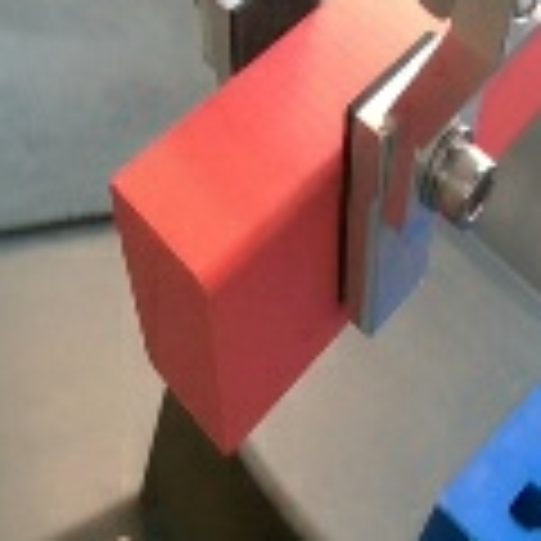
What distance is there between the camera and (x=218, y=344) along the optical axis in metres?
0.115

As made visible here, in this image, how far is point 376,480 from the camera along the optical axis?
0.358 metres

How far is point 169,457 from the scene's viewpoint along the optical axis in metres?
0.272

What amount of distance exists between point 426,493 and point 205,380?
0.269 metres

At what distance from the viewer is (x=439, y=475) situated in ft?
1.239

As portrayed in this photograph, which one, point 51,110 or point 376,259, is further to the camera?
point 51,110

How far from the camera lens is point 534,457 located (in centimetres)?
32.6

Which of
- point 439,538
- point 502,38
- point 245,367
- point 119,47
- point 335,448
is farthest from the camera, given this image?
point 119,47

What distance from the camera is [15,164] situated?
0.389 metres

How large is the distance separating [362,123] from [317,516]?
0.232m

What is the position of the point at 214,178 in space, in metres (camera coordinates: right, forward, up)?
(-0.009, 0.121, 0.011)

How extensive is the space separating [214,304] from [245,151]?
0.93 inches

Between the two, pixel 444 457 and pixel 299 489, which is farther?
pixel 444 457

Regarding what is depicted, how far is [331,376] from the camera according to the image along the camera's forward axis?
15.92 inches

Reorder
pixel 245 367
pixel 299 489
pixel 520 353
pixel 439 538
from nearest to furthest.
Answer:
pixel 245 367 < pixel 439 538 < pixel 299 489 < pixel 520 353

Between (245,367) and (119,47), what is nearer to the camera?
(245,367)

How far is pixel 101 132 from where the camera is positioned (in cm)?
43.1

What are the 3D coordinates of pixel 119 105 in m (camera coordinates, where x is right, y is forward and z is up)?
(-0.092, 0.443, 0.075)

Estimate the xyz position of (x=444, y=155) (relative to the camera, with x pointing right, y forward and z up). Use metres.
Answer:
(0.028, 0.116, 0.014)

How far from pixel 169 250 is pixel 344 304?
42 mm

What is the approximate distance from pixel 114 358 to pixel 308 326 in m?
0.230

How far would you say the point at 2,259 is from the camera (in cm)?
37.1

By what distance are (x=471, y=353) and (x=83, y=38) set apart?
0.294m
